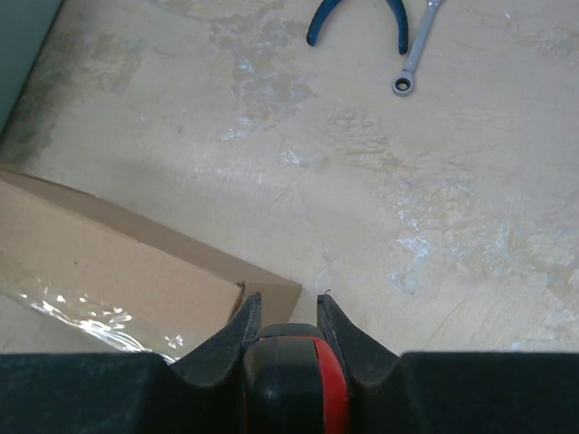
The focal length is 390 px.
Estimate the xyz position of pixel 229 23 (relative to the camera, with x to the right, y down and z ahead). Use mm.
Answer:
(-74, -238, 486)

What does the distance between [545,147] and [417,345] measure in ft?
0.773

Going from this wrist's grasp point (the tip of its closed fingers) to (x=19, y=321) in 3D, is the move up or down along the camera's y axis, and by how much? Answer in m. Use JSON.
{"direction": "down", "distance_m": 0.089}

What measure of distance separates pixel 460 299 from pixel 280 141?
9.69 inches

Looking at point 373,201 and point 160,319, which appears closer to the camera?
point 160,319

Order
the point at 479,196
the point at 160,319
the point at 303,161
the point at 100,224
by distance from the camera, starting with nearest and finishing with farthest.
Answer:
1. the point at 160,319
2. the point at 100,224
3. the point at 479,196
4. the point at 303,161

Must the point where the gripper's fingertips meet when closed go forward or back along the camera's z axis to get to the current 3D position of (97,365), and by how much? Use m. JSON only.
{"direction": "back", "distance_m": 0.114}

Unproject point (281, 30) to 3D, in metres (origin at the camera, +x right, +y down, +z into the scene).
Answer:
(-0.009, -0.223, 0.471)

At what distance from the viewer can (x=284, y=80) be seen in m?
0.454

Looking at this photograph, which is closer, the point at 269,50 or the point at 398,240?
the point at 398,240

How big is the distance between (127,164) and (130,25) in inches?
7.57

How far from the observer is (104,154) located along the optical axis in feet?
1.546

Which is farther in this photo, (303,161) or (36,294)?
(303,161)

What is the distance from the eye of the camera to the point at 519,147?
1.282 feet

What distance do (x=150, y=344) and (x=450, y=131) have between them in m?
0.348

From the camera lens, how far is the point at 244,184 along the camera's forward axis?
431mm

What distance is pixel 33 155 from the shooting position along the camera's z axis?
0.488m

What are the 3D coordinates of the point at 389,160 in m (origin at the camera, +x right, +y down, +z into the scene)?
(0.105, -0.059, 0.410)

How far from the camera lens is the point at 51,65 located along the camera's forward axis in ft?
1.698

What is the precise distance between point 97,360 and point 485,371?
3.3 cm

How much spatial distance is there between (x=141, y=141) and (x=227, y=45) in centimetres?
15.5

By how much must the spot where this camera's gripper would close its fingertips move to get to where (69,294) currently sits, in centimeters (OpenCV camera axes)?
(-13.1, 1.8, 8.5)

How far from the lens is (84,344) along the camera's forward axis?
1.370 feet

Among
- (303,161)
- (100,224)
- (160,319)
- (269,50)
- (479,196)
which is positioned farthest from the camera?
(269,50)

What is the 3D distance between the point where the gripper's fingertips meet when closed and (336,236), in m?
0.258

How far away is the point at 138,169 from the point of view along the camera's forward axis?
45.8cm

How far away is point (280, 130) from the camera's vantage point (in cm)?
43.9
